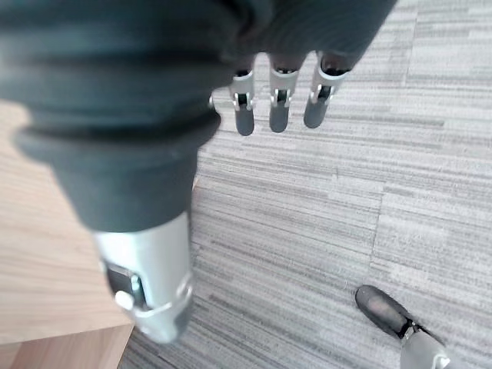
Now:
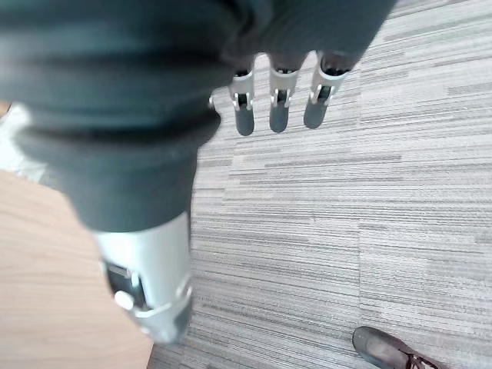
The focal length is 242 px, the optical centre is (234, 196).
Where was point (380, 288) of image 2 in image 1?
[394, 251]
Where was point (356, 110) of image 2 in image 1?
[404, 65]
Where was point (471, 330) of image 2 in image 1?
[478, 302]
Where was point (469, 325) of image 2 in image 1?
[477, 297]
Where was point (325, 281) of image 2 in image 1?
[338, 237]
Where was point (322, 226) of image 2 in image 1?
[344, 184]
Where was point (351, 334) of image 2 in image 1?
[356, 288]
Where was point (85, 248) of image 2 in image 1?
hidden
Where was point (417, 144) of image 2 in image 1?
[464, 112]
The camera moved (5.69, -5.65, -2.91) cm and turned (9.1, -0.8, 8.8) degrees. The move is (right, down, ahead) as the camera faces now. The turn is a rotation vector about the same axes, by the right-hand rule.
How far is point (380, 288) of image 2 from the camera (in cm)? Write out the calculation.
Match in image 1: (394, 251)
Lens distortion: small
Corrected for the turn = (394, 251) rotated by (-9.1, 0.8, -8.8) degrees = (416, 266)
Parallax in x = 416 - 380 = 36 px
Pixels from centre = 416 - 234 = 182 px
Depth = (focal length × move right - pixels from centre × move ahead) / parallax = (242 × 5.69 - 182 × (-2.91)) / 36 = (1376.98 - (-529.62)) / 36 = 1906.6 / 36 = 53.0 cm
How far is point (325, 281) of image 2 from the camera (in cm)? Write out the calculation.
Match in image 1: (338, 237)
Lens distortion: small
Corrected for the turn = (338, 237) rotated by (-9.1, 0.8, -8.8) degrees = (354, 261)
Parallax in x = 354 - 325 = 29 px
Pixels from centre = 354 - 234 = 120 px
Depth = (focal length × move right - pixels from centre × move ahead) / parallax = (242 × 5.69 - 120 × (-2.91)) / 29 = (1376.98 - (-349.2)) / 29 = 1726.18 / 29 = 59.5 cm
